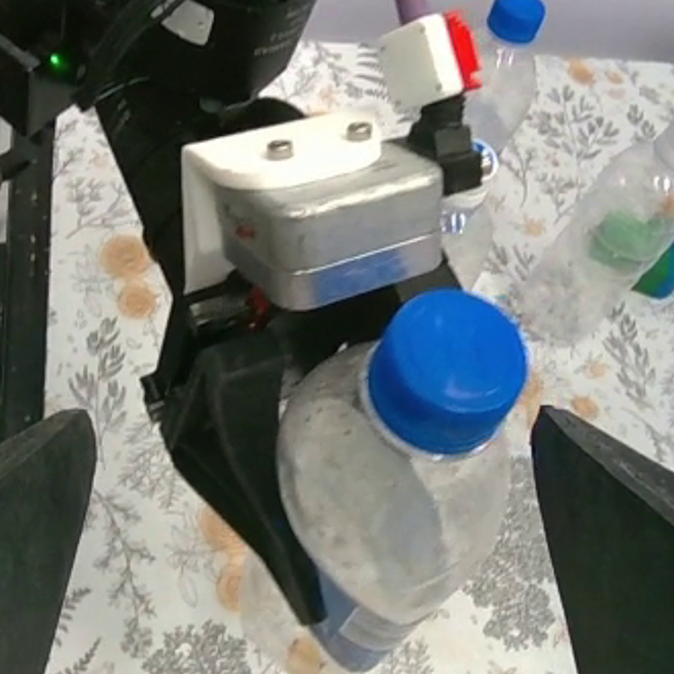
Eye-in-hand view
Making a collage where they overlap and the real depth order is kept, which of the bottle at (642, 198) or the blue cap at (448, 367) goes in front? -> The blue cap
If the image were cropped to keep only x < width / 2, would the bottle at (642, 198) be cut out? -> Yes
Swiping on a touchscreen showing this image from the blue cap at (448, 367) straight over to the bottle at (642, 198), would the swipe go right or left? -> Right
For a close-range photo scan at the same distance, which of the blue cap at (448, 367) or the bottle at (642, 198) would take more shots to cover completely? -> The bottle
A robot ignoring depth compares the image sizes of the blue cap at (448, 367) and the bottle at (642, 198). Would it overestimate or underestimate the true size of the blue cap at (448, 367) relative to the bottle at (642, 198)? -> Overestimate
Nudging the blue cap at (448, 367) so it sits further from the image's vertical centre line means moving it which way, right or left? -> Right
